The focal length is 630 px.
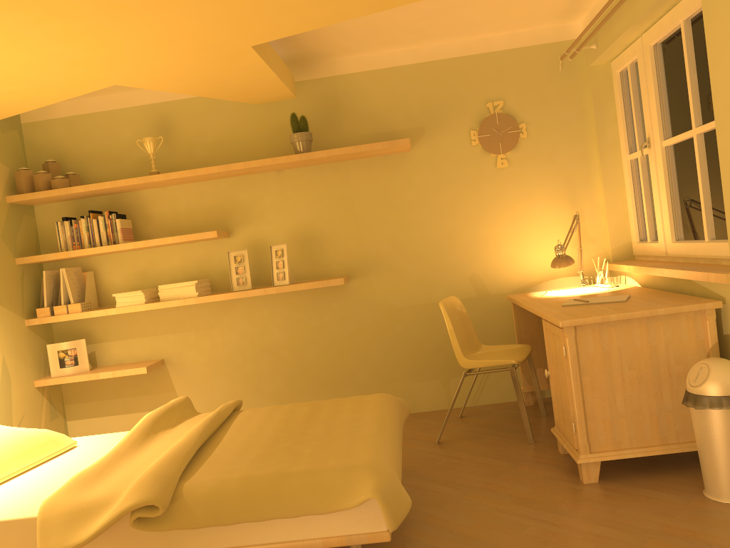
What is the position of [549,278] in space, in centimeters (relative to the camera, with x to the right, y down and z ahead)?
(122, 3, 417)

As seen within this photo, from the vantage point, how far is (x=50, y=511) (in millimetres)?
2110

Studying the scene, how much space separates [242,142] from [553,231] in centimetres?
215

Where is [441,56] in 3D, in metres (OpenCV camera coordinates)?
(0.50, -1.43, 4.14)

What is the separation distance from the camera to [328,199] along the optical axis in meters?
4.23

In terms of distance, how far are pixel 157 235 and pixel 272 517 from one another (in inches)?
108

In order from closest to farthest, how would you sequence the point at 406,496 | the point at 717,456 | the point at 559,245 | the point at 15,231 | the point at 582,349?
the point at 406,496, the point at 717,456, the point at 582,349, the point at 559,245, the point at 15,231

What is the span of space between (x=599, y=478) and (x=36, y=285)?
144 inches

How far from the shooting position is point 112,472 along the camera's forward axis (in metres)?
2.38

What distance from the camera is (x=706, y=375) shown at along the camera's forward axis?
2395 millimetres

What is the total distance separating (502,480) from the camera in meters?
2.90

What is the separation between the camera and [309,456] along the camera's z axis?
2.26 metres

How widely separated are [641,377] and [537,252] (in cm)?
155

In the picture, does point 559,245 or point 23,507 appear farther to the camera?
point 559,245

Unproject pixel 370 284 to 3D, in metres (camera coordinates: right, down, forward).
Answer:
(0.04, 0.07, 4.24)

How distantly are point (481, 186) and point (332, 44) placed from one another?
4.28 ft

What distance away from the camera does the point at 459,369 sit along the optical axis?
13.9 ft

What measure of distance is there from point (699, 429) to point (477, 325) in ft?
6.13

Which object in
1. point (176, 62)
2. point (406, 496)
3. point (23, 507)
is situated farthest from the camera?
point (176, 62)

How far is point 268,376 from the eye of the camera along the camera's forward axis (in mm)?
4305

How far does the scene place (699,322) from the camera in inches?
106

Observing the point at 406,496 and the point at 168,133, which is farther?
the point at 168,133

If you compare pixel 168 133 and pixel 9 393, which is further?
pixel 168 133
